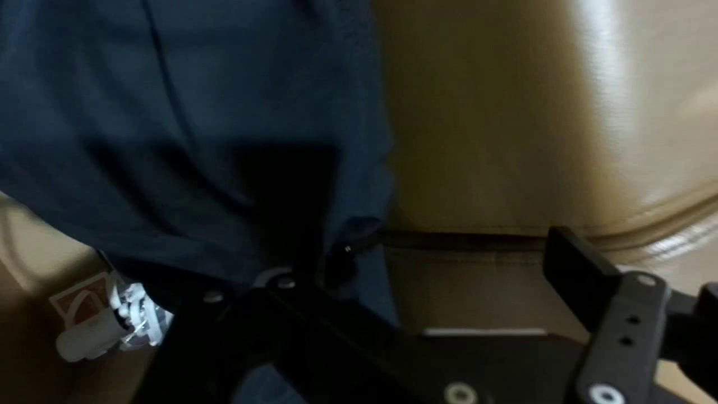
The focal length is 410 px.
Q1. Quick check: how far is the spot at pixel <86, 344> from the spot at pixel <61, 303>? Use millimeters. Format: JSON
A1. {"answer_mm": 51}

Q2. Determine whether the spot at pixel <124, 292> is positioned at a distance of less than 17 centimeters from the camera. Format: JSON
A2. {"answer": false}

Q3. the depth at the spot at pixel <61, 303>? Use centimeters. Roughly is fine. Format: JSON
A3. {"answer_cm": 42}

